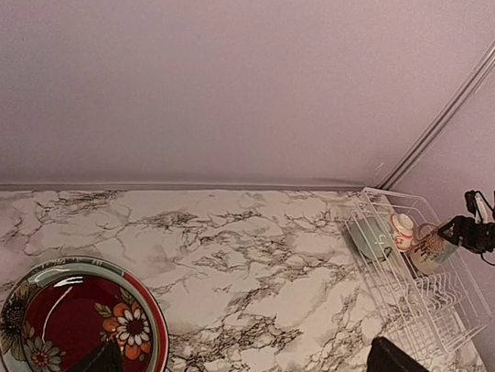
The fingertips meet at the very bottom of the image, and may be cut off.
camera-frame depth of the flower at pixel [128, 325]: 0.34 metres
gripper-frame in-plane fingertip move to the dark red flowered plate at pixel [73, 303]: left: 0.21 metres, down: 0.17 metres
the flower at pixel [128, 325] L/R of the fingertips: left
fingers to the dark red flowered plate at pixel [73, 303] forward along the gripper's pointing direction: 0.18 metres
